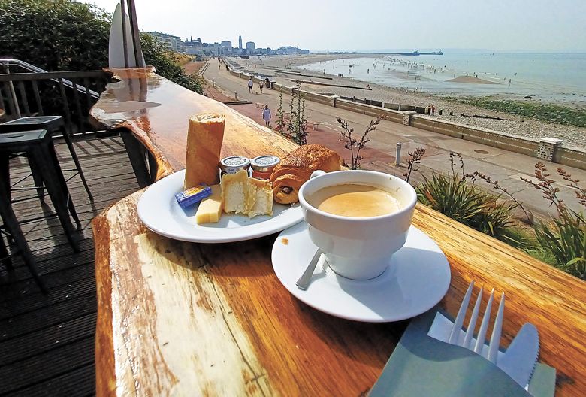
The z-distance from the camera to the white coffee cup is 31.0 centimetres.
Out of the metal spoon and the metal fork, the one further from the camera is the metal spoon.
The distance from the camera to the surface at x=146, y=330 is 30.8 centimetres.
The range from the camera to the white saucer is 31.9 centimetres.
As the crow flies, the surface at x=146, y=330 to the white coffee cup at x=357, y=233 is 18.4 centimetres.
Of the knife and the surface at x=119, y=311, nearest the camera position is the knife.
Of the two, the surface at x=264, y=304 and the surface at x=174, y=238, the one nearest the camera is the surface at x=264, y=304.
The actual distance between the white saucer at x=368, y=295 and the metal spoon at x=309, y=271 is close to 5.5 centimetres.
